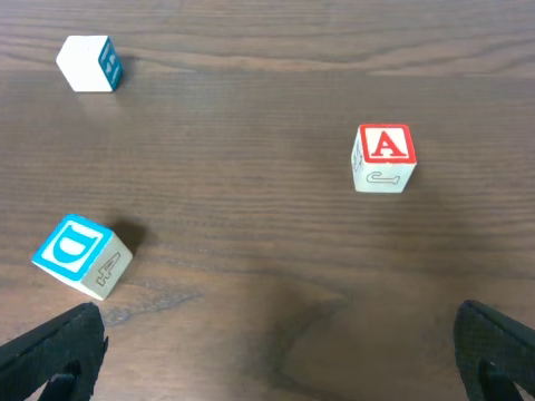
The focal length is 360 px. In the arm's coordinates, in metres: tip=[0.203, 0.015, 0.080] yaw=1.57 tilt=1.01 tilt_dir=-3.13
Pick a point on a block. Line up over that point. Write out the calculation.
Block: at (84, 256)
Spot straight below the gripper: (278, 378)
Error right in the image: about -0.093 m
Error up in the image: about 0.049 m
Image right, in the arm's axes = (cos(yaw), sin(yaw)) = (cos(1.57), sin(1.57)) = (0.001, 1.000)
Image up, in the arm's axes = (-sin(yaw), cos(yaw)) = (-1.000, 0.001)
Move = error right * image right + error up * image up = -0.093 * (0.001, 1.000) + 0.049 * (-1.000, 0.001) = (-0.049, -0.093) m
New position = tip + move = (0.203, 0.015) + (-0.049, -0.093) = (0.154, -0.078) m
Length of the move = sqrt((-0.049)^2 + (-0.093)^2) = 0.105 m
Already lined up (within 0.02 m)? 0.105 >= 0.02, so no
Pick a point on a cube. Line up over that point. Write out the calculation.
Cube: at (87, 59)
Spot straight below the gripper: (278, 378)
Error right in the image: about -0.133 m
Error up in the image: about 0.197 m
Image right, in the arm's axes = (cos(yaw), sin(yaw)) = (cos(1.57), sin(1.57)) = (0.001, 1.000)
Image up, in the arm's axes = (-sin(yaw), cos(yaw)) = (-1.000, 0.001)
Move = error right * image right + error up * image up = -0.133 * (0.001, 1.000) + 0.197 * (-1.000, 0.001) = (-0.197, -0.133) m
New position = tip + move = (0.203, 0.015) + (-0.197, -0.133) = (0.006, -0.118) m
Length of the move = sqrt((-0.197)^2 + (-0.133)^2) = 0.238 m
Already lined up (within 0.02 m)? 0.238 >= 0.02, so no
